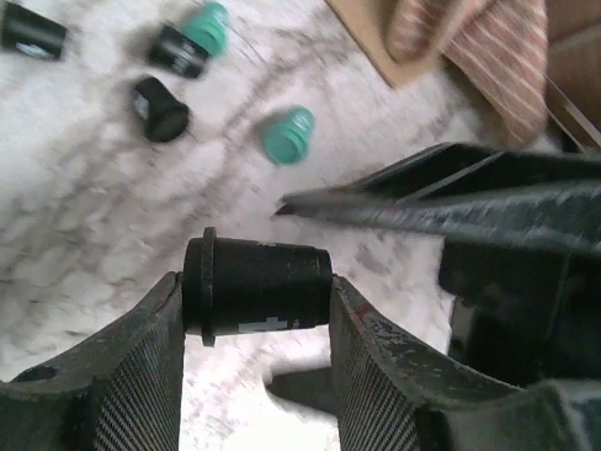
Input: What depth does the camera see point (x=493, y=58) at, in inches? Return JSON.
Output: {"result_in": 18.1}
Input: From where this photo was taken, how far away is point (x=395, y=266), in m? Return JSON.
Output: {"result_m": 0.401}
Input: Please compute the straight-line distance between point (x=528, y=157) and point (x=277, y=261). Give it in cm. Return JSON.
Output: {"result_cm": 9.1}
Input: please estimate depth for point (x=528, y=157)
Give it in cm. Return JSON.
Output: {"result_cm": 16.3}
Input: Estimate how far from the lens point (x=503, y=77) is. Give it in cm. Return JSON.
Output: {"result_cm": 45.7}
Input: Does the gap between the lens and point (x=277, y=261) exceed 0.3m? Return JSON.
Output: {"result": false}
